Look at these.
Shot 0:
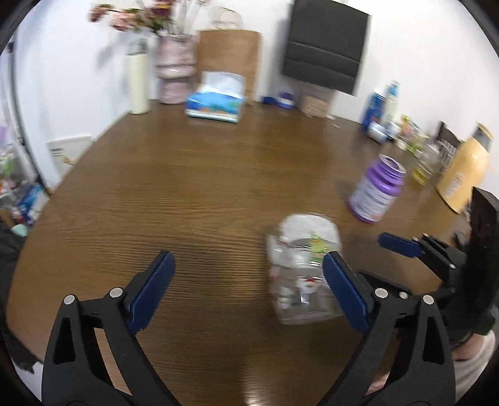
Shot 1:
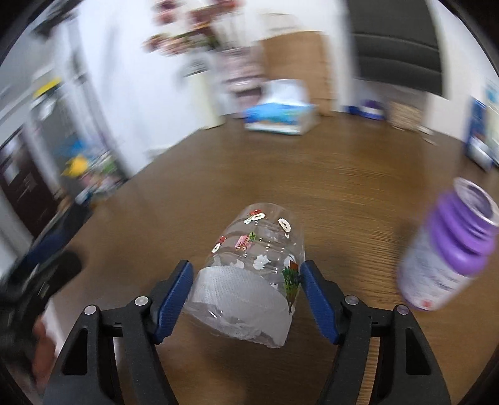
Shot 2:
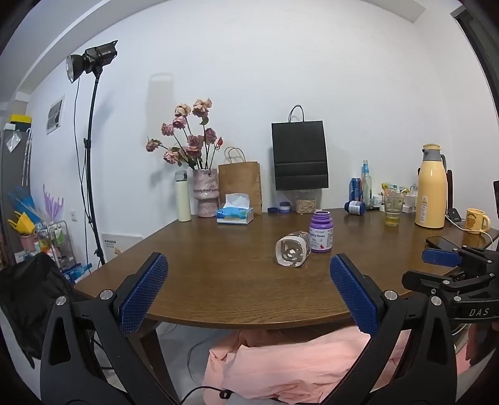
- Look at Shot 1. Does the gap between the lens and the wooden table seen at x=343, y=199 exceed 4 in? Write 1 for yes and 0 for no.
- 1
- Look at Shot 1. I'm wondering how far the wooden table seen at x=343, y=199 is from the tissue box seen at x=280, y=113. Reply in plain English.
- Approximately 10.0 in.
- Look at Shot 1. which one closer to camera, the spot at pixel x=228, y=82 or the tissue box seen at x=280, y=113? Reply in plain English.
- Going with the tissue box seen at x=280, y=113.
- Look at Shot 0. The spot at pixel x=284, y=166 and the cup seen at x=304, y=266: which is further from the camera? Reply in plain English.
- That would be the spot at pixel x=284, y=166.
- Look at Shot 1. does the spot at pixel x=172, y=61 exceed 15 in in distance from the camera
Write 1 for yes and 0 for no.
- 1
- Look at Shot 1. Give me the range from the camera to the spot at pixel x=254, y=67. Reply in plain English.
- Somewhere near 18.1 in.
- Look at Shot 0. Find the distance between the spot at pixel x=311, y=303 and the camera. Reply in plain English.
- It's 5.1 in away.
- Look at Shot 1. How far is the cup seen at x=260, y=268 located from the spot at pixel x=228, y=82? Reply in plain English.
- It comes to 23.2 in.
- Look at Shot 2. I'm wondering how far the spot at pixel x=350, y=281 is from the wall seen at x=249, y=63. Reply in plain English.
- roughly 47.0 in
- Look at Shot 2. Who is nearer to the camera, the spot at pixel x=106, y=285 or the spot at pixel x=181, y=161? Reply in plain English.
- Looks like the spot at pixel x=106, y=285.
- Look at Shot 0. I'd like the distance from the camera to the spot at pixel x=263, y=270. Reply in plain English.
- Its depth is about 7.8 in.
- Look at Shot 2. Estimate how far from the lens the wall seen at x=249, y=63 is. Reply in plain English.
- Maybe 36.5 in.
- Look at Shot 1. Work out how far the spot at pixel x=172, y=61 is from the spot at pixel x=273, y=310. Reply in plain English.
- They're about 38.0 in apart.
